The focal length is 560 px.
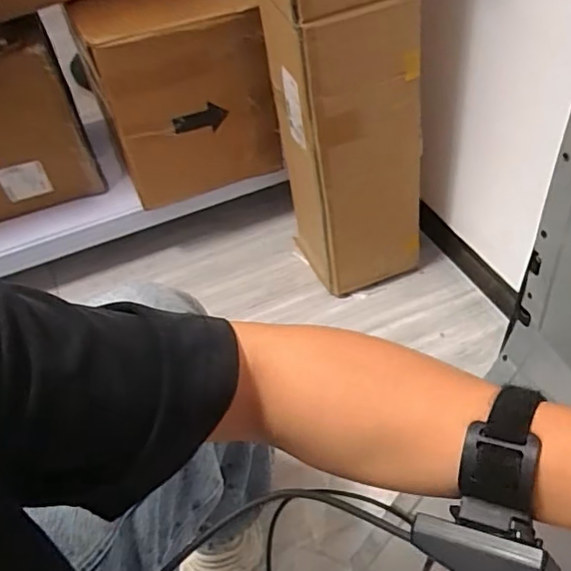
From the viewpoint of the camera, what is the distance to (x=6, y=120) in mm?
1084

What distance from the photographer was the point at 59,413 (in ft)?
0.931

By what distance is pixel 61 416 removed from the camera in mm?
285

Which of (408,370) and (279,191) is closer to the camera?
(408,370)

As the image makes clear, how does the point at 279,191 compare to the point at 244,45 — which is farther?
the point at 279,191

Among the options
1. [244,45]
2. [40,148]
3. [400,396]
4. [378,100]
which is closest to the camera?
[400,396]

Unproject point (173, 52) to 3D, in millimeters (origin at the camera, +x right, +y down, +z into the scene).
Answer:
(-184, -388, 973)

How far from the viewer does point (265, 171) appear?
1.215 meters

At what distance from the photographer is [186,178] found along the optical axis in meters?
1.138

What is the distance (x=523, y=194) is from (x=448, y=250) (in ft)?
0.651

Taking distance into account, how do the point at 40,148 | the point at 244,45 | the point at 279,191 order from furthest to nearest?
the point at 279,191 → the point at 40,148 → the point at 244,45

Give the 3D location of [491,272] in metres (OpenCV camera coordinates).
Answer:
(0.418, -0.028, 1.105)

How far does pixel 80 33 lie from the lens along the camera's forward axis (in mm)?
944

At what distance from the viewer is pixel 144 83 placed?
99.9 centimetres

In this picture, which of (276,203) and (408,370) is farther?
(276,203)

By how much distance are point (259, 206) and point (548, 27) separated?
0.713 m

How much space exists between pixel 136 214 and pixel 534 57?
2.739 ft

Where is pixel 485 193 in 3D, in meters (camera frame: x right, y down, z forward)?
(0.406, -0.188, 1.111)

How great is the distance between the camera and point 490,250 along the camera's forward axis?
3.609ft

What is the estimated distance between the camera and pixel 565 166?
370 mm

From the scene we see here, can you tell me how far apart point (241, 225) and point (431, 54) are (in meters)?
0.564

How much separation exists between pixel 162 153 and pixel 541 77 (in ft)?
2.410

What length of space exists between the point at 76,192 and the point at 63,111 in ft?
0.523
